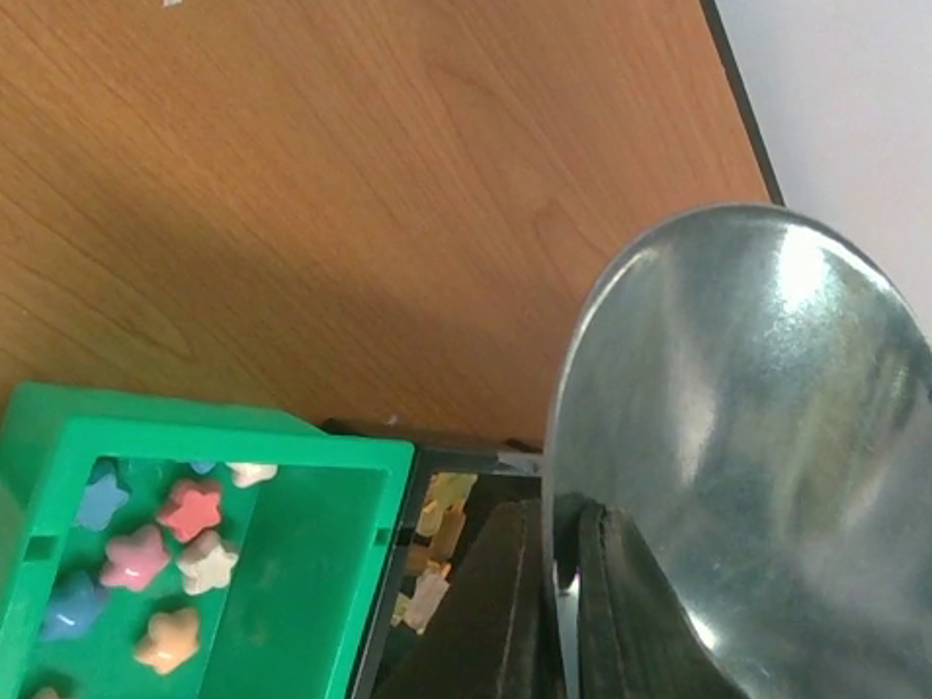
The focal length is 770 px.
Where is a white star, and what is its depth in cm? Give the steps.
Position in the image: (206, 563)
Endpoints: (183, 589), (227, 545)
Span in the image = √((227 - 183)² + (589 - 545)²) = 62 px
True span ≈ 2.4 cm
Depth = focal length · true span / span in the image = 770 · 2.4 / 62 = 29.8 cm
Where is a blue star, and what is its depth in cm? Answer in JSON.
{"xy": [77, 604], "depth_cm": 26.2}
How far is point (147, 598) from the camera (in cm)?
29.1
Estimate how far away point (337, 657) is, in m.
0.27
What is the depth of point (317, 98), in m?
0.32
